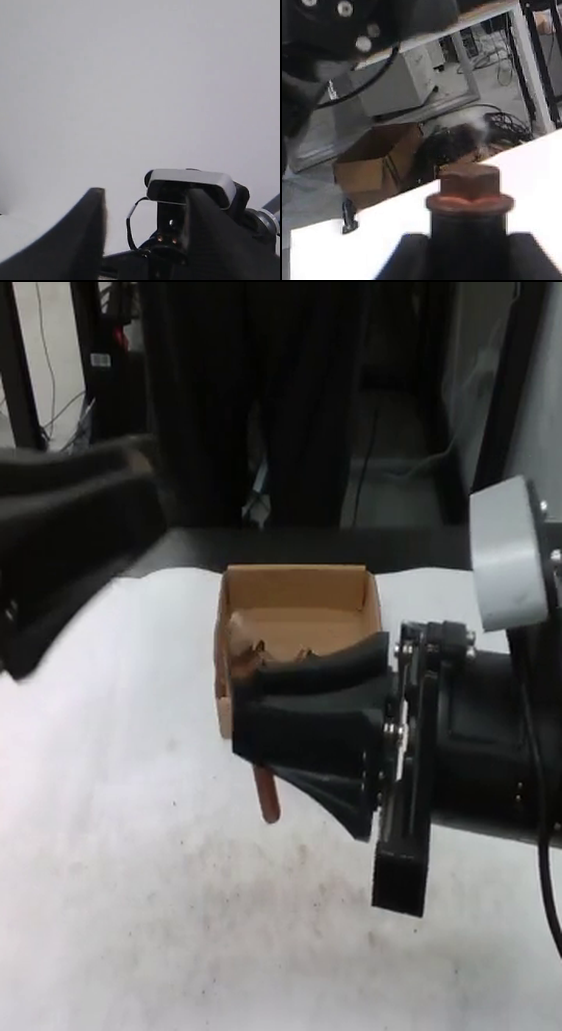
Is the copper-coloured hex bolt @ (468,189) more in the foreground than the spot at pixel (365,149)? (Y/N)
Y

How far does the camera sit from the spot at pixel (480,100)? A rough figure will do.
2.82m

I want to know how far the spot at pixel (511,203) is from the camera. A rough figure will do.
0.11m

